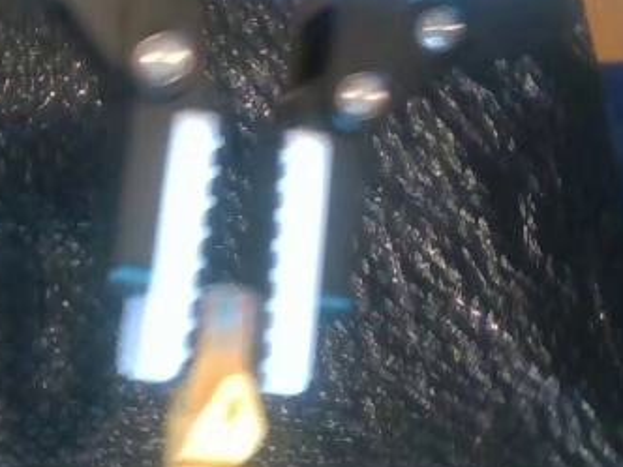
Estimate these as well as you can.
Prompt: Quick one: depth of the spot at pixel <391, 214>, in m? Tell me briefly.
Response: I'd say 0.525 meters.

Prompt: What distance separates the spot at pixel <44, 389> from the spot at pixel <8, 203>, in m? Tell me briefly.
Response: It's about 0.082 meters.

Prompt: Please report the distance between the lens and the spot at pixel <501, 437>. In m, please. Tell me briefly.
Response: 0.503 meters, roughly.

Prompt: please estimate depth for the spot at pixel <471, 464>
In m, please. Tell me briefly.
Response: Estimated at 0.495 meters.

